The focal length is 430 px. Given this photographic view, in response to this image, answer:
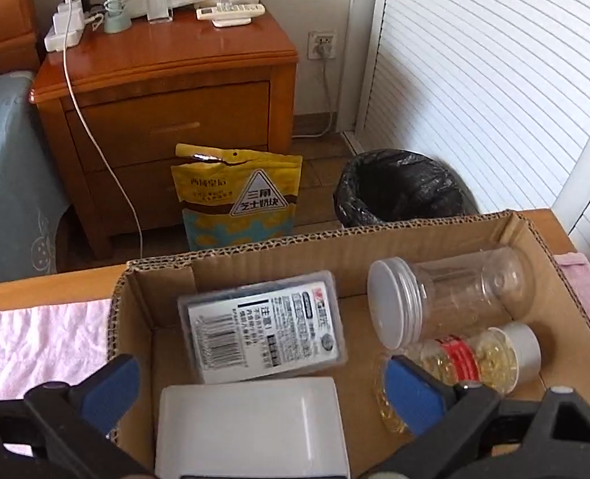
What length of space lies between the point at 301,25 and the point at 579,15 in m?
0.769

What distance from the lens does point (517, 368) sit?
201 mm

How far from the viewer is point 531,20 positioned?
0.544m

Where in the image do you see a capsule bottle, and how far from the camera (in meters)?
(474, 362), 0.195 meters

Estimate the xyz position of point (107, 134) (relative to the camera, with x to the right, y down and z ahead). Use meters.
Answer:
(-0.333, -0.192, 0.697)

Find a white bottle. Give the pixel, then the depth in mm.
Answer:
[254, 427], 170 mm

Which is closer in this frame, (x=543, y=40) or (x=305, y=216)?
(x=543, y=40)

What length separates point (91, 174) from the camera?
755mm

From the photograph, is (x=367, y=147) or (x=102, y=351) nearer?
(x=102, y=351)

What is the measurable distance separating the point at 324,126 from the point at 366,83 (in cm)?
20.5

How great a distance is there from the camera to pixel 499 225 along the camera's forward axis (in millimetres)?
252

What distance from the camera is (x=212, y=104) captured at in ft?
2.400

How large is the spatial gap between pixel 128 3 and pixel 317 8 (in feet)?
1.679

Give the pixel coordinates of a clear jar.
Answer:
(451, 296)

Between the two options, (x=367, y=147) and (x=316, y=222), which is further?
(x=367, y=147)

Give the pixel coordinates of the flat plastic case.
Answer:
[262,327]

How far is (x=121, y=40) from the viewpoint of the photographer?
70.5cm

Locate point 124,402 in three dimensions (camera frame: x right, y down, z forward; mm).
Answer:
(-54, 52, 120)

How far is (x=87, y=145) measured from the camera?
0.700 m

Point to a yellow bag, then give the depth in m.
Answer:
[236, 199], 0.837 m

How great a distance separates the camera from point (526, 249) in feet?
0.810

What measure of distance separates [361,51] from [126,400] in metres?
1.196

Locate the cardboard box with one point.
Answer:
(571, 288)
